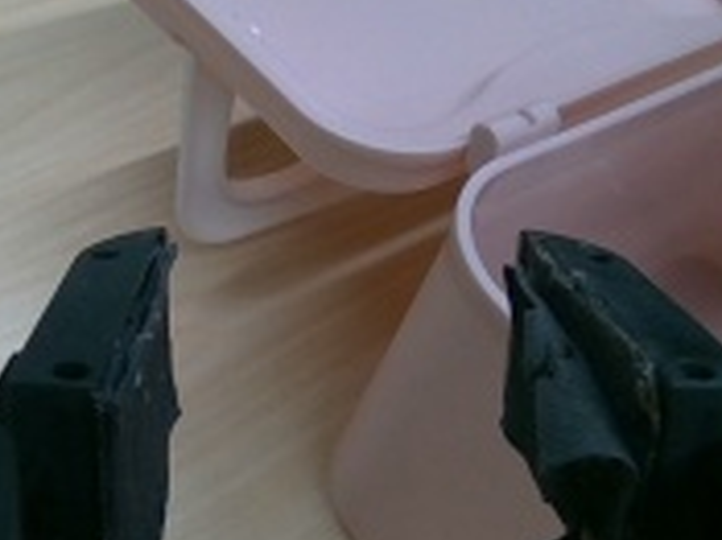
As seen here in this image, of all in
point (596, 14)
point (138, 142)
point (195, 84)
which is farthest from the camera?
point (138, 142)

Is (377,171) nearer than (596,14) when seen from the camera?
Yes

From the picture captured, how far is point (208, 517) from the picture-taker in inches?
10.20

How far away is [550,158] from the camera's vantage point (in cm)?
20.2

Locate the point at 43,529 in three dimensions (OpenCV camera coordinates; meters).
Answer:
(-0.027, 0.022, 0.074)

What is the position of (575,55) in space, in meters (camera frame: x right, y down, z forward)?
(0.060, -0.061, 0.259)

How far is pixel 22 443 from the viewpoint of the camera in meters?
0.072

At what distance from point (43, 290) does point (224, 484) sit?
0.290ft

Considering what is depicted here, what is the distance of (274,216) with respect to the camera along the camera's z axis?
0.321 m

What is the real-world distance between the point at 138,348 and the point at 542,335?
44 millimetres

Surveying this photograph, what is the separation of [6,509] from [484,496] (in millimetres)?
153

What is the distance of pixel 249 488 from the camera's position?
0.268 metres

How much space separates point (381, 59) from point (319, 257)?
0.093 m

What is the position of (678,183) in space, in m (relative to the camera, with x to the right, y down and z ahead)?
(0.094, -0.026, 0.279)

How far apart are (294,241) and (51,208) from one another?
89 mm

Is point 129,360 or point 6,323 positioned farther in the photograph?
point 6,323

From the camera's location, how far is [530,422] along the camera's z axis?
0.094 metres

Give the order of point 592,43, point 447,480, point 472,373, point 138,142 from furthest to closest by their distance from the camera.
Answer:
point 138,142 → point 592,43 → point 447,480 → point 472,373

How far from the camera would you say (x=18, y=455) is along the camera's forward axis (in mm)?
72

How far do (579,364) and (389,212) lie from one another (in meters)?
0.262

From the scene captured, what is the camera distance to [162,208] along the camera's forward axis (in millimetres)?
322

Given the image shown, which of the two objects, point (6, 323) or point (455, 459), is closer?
point (455, 459)

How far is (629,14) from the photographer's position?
304 mm
